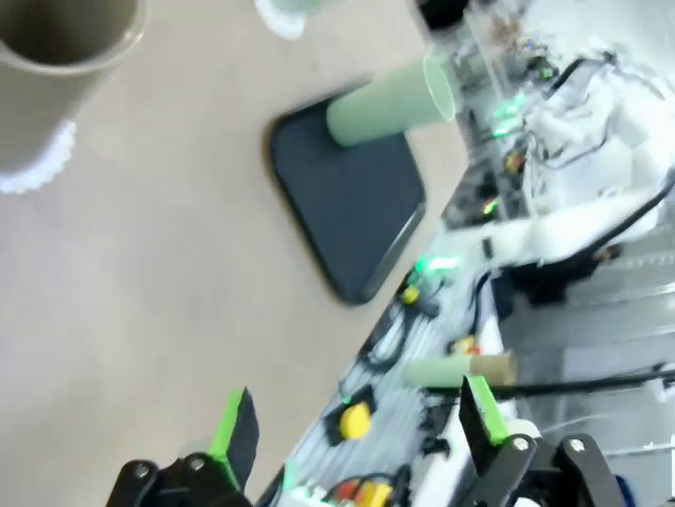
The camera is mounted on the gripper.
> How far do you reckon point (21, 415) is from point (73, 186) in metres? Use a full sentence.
As the crow flies, point (21, 415) to point (73, 186) is 0.175 metres.
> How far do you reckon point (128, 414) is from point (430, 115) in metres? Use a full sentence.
As the crow flies, point (128, 414) to point (430, 115) is 0.436 metres.
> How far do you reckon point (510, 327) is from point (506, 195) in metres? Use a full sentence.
As the crow flies, point (510, 327) to point (506, 195) is 1.925 metres.
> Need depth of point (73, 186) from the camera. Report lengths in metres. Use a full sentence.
The camera sees point (73, 186) at a depth of 0.243 metres.
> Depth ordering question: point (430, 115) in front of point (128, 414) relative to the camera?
no
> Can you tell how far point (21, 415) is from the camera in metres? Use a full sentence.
Point (21, 415) appears at a camera distance of 0.185 metres.
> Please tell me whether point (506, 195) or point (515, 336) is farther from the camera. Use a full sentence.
Of the pair point (506, 195) and point (515, 336), the one farther out is point (515, 336).
